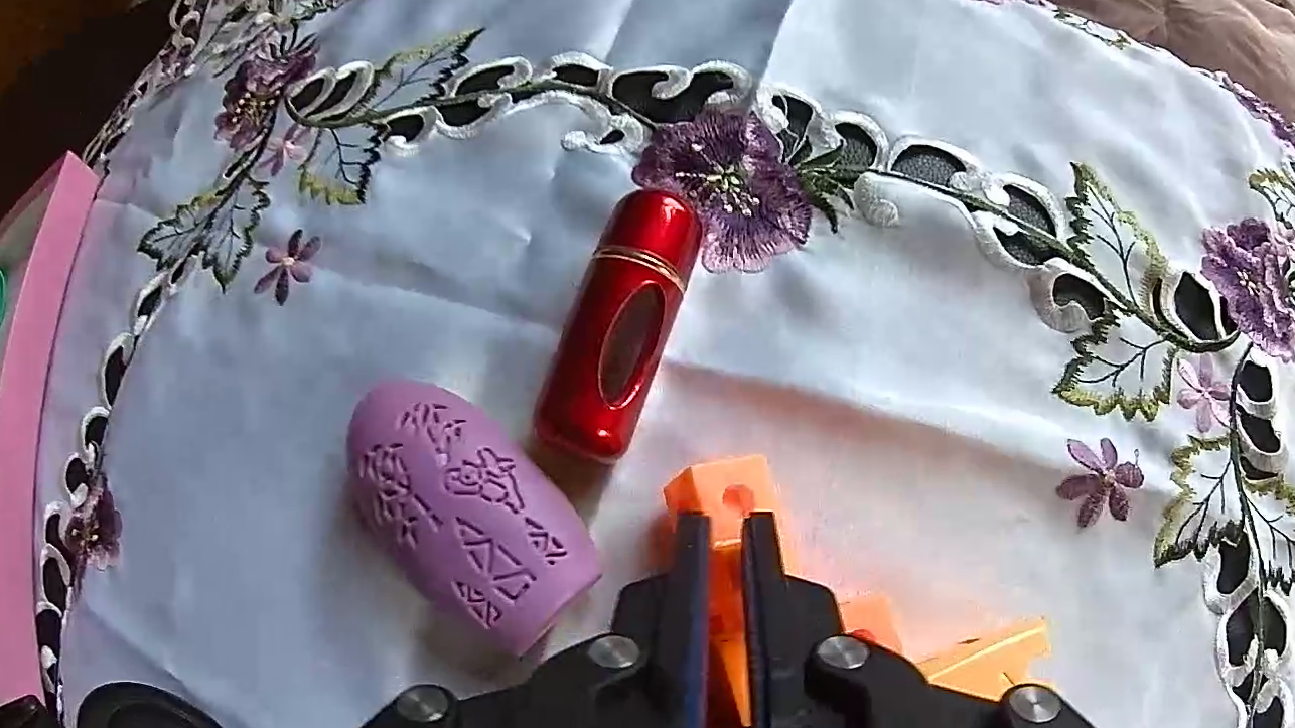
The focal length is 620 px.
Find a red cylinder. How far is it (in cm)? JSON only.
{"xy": [626, 305], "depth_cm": 15.0}
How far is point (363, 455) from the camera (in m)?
0.131
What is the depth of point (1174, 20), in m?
0.256
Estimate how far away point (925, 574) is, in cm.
14.6
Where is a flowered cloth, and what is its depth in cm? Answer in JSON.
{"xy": [1052, 328], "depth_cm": 16.9}
